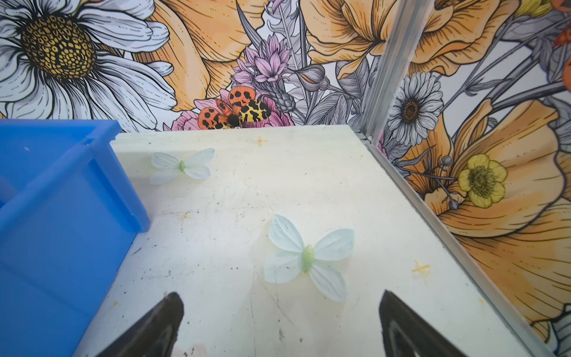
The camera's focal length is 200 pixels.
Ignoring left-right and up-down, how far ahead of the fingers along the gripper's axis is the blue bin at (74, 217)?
6.7 centimeters
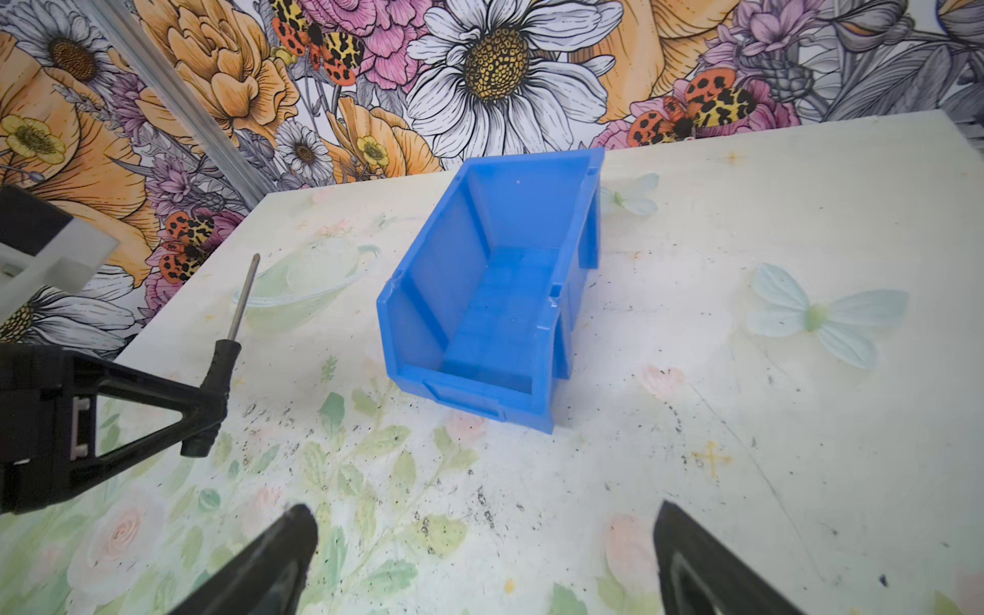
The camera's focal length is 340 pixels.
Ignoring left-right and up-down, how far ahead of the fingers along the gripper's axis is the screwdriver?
13.1 centimeters
